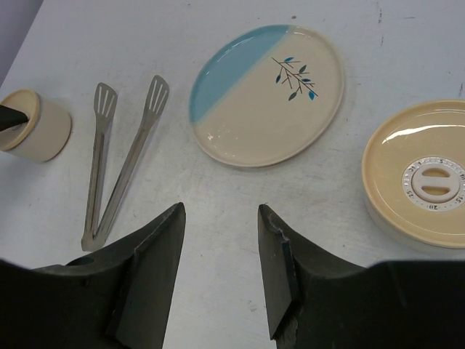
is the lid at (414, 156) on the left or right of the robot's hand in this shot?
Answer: right
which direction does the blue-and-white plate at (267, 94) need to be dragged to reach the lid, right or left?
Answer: right
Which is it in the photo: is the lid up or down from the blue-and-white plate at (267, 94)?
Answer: down
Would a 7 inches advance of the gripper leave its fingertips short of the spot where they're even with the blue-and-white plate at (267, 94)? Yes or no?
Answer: yes
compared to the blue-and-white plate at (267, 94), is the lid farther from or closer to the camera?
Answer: closer
